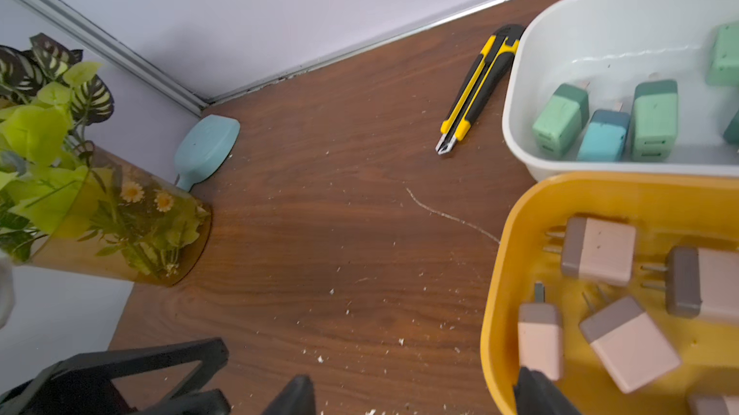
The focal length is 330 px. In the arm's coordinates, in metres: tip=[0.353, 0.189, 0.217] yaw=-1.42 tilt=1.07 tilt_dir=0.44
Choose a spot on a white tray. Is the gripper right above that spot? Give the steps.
White tray: pixel (614, 34)
Where the gripper would land: (510, 406)
Offset right in the picture ≈ 0.132 m
Offset up in the picture ≈ 0.269 m
Picture right, in the arm's axes = (cos(yaw), sin(yaw)) = (cos(-1.42), sin(-1.42)) = (0.150, -0.989)
Picture up, in the arm's axes = (-sin(yaw), cos(yaw)) = (0.989, 0.150)
Move = offset right · picture right + offset up · picture up = 0.132 · (0.150, -0.989) + 0.269 · (0.989, 0.150) = (0.286, -0.090) m
New position = tip + move = (0.353, 0.189) + (0.286, -0.090) = (0.639, 0.099) m
Distance to move = √(0.286² + (-0.090)²) = 0.300 m
Lined up (within 0.02 m)? 0.300 ≥ 0.02, so no
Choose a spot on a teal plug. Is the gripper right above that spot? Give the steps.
Teal plug: pixel (560, 123)
Where the gripper would land: (510, 406)
Offset right in the picture ≈ 0.071 m
Offset up in the picture ≈ 0.200 m
Picture right, in the arm's axes = (cos(yaw), sin(yaw)) = (cos(-1.42), sin(-1.42)) = (0.150, -0.989)
Picture up, in the arm's axes = (-sin(yaw), cos(yaw)) = (0.989, 0.150)
Move = offset right · picture right + offset up · picture up = 0.071 · (0.150, -0.989) + 0.200 · (0.989, 0.150) = (0.208, -0.040) m
New position = tip + move = (0.353, 0.189) + (0.208, -0.040) = (0.561, 0.149) m
Distance to move = √(0.208² + (-0.040)²) = 0.212 m
Lined up (within 0.02 m)? 0.212 ≥ 0.02, so no
